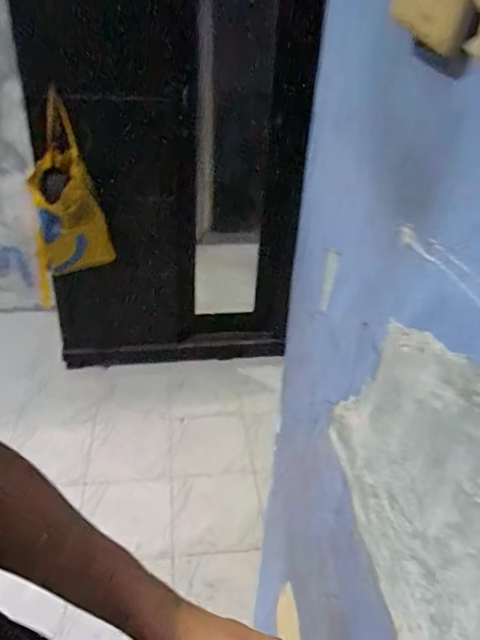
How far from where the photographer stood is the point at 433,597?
343mm

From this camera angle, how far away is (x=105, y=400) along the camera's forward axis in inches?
77.43

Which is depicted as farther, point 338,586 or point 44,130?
point 44,130

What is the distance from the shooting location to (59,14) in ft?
4.529

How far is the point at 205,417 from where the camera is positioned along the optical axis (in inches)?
76.16

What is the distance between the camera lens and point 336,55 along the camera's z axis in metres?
0.493

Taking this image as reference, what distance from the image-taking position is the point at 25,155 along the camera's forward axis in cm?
197.9

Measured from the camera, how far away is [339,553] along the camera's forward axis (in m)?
0.540

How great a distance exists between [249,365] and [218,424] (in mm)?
336

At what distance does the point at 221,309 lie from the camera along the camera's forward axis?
2.194 meters

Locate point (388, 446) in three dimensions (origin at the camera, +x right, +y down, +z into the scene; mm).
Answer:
(124, 105, 414)

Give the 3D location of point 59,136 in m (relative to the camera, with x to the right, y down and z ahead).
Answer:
(-0.583, -0.594, 1.602)

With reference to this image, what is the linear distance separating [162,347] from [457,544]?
195.6 centimetres

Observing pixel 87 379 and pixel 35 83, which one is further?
pixel 87 379

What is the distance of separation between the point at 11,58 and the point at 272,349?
151.1cm

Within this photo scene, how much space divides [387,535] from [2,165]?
6.932ft

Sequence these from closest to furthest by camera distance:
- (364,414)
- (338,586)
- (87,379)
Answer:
1. (364,414)
2. (338,586)
3. (87,379)

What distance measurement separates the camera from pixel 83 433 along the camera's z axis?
181.3 centimetres

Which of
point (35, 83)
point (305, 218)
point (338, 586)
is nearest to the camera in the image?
point (338, 586)

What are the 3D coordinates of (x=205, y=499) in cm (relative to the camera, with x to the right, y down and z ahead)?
(-11.9, 61.9, 170.7)

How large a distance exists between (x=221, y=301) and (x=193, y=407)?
0.502m

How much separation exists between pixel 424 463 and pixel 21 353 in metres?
2.029

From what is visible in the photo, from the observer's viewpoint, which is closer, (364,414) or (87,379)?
(364,414)
